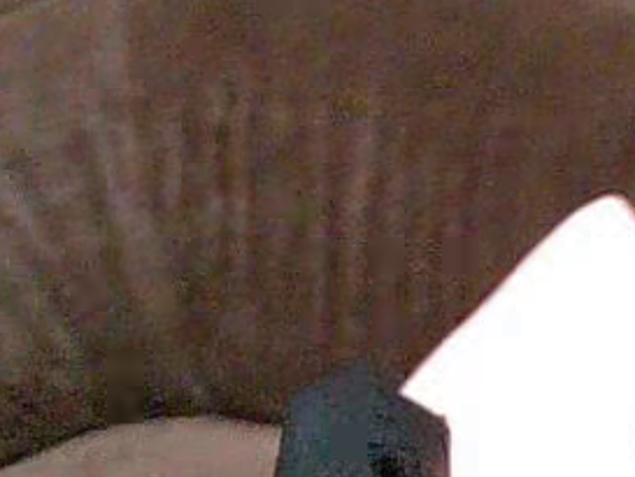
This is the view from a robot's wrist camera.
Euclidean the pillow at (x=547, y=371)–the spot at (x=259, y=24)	41.3 cm
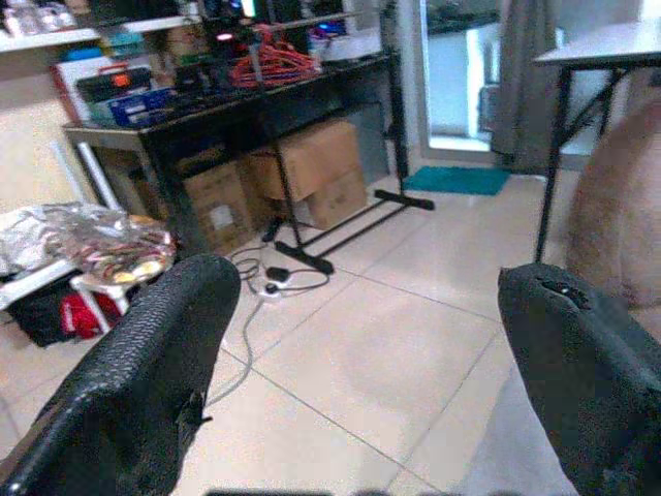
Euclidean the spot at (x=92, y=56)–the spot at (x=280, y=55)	75.1 cm
